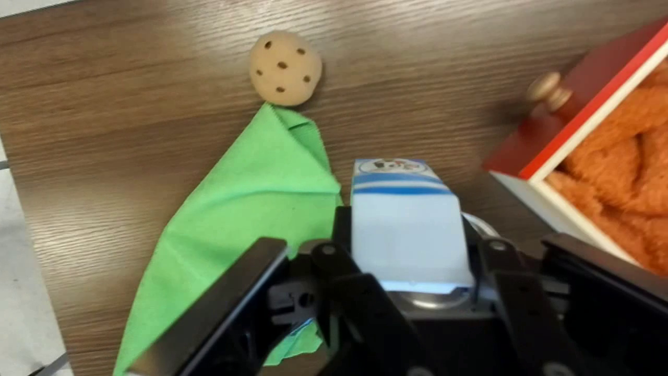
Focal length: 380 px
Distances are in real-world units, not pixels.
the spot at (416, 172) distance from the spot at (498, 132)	0.168 meters.
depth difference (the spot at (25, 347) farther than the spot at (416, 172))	0.992 meters.
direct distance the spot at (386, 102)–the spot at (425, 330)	0.231 meters.
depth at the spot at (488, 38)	0.282 meters.
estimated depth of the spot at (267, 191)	0.310 meters.
